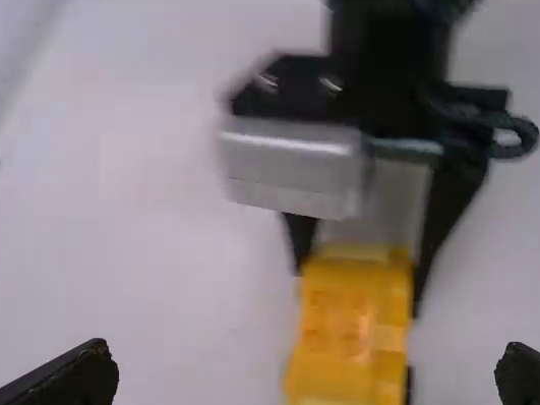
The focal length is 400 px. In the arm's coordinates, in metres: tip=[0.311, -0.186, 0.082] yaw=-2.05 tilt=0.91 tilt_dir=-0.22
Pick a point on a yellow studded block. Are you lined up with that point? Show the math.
Yellow studded block: pixel (347, 368)
Going straight down, the gripper lands at: (360, 375)
Offset right in the image ≈ -0.006 m
Offset up in the image ≈ 0.003 m
Image right, in the arm's axes = (cos(yaw), sin(yaw)) = (cos(-2.05), sin(-2.05)) = (-0.461, -0.887)
Image up, in the arm's axes = (-sin(yaw), cos(yaw)) = (0.887, -0.461)
Move = offset right × image right + offset up × image up = -0.006 × (-0.461, -0.887) + 0.003 × (0.887, -0.461) = (0.005, 0.004) m
Goal = tip + move = (0.311, -0.186) + (0.005, 0.004) = (0.316, -0.182) m
Length of the move = √(0.005² + 0.004²) = 0.006 m
Lined up (within 0.02 m)? 0.006 < 0.02, so yes
